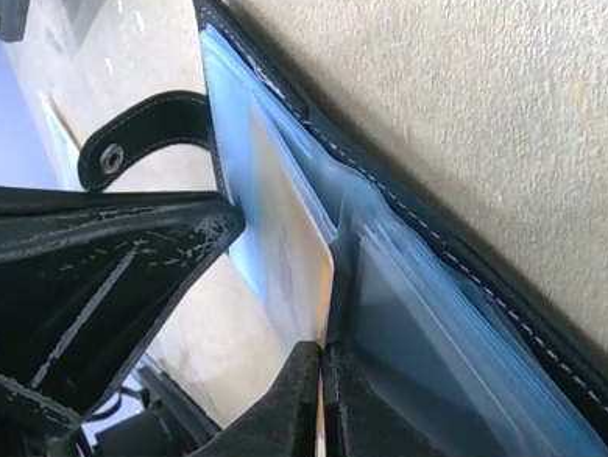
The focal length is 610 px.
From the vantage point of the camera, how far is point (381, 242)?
0.381 feet

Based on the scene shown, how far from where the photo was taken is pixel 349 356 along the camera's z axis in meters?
0.13

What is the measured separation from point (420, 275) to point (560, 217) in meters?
0.03

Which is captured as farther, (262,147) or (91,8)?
(91,8)

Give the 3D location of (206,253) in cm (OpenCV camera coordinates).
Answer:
(-3.0, 0.8, 19.4)

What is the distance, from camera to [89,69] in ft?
1.11

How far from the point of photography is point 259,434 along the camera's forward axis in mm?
86

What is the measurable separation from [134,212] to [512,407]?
0.12 m

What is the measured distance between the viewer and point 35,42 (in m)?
0.47

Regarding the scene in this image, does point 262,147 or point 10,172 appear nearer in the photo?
point 262,147

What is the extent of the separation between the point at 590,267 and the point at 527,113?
2.5cm

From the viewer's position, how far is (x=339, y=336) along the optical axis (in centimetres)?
14.3

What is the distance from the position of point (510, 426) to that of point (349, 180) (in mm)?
55

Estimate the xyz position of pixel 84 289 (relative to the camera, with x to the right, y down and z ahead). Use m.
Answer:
(-0.062, 0.017, 0.175)

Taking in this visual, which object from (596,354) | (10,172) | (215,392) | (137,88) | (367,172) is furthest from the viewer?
(10,172)

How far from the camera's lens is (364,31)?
0.12 metres

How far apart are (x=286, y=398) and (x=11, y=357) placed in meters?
0.10

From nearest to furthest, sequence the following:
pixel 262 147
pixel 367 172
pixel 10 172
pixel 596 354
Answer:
pixel 596 354
pixel 367 172
pixel 262 147
pixel 10 172

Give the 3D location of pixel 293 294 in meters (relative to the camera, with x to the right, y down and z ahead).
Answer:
(-0.003, 0.017, 0.162)

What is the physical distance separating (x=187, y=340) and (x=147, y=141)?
21.9 cm

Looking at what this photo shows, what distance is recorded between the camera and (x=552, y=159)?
0.09 m

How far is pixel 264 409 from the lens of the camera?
97mm

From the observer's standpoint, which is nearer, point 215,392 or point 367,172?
point 367,172
